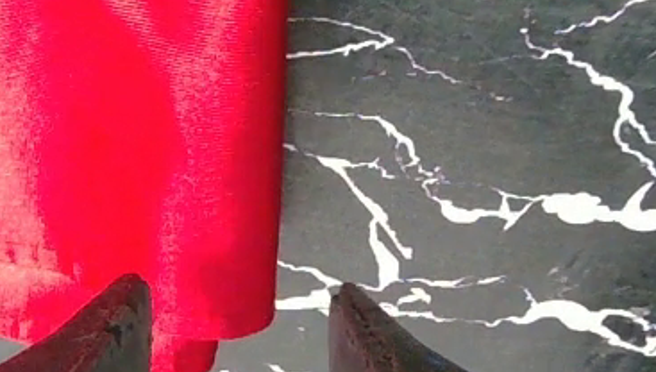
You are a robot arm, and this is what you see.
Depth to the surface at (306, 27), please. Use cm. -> 16.1 cm.
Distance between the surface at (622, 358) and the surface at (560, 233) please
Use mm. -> 48 mm.
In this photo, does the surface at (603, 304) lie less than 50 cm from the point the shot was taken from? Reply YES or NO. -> YES.
